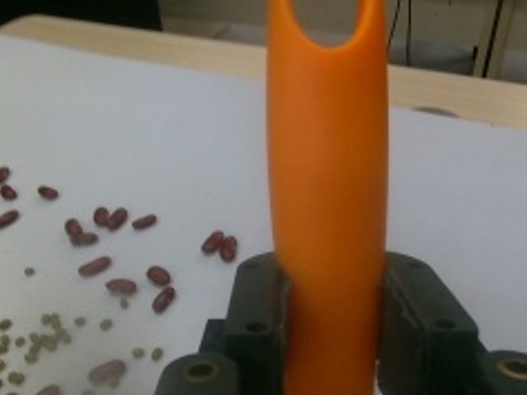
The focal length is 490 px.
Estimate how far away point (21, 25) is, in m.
0.589
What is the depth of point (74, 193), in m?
0.312
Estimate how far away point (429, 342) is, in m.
0.072
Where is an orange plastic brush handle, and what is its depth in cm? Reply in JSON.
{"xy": [327, 81], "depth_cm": 7.6}
